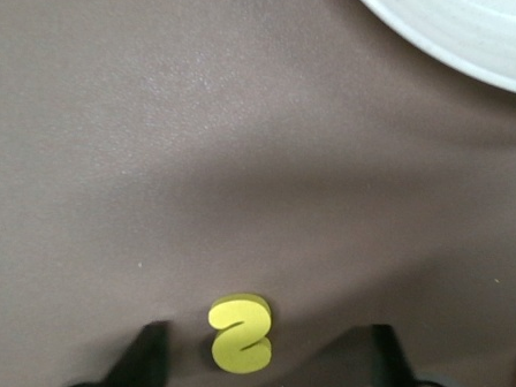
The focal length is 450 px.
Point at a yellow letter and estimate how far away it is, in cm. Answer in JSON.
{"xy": [242, 317], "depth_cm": 14.3}
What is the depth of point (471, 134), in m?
0.150
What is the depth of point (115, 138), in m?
0.145
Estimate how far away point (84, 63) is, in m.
0.143
